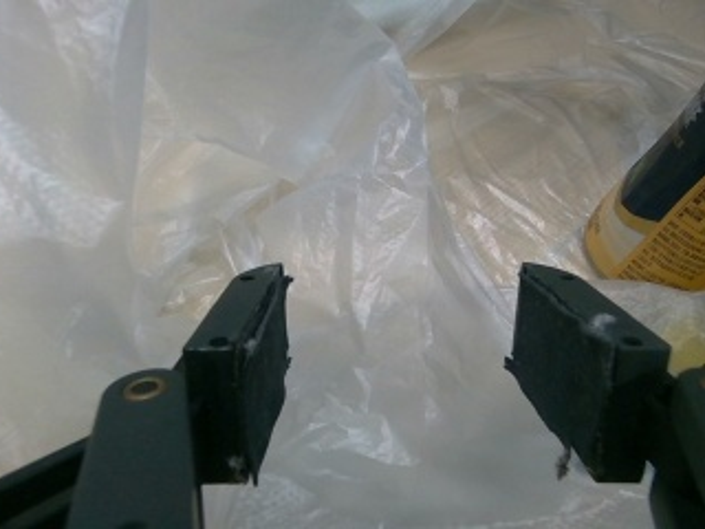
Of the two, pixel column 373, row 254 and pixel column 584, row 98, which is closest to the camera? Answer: pixel column 373, row 254
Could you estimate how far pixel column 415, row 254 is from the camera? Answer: 7.8 inches
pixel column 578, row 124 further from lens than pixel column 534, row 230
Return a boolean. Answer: true
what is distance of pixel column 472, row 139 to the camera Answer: 9.8 inches
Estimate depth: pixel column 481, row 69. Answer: 11.0 inches
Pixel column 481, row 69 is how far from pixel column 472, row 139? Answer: 2.3 inches
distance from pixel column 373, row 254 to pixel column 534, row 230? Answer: 3.0 inches
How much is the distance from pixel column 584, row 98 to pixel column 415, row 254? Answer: 6.2 inches
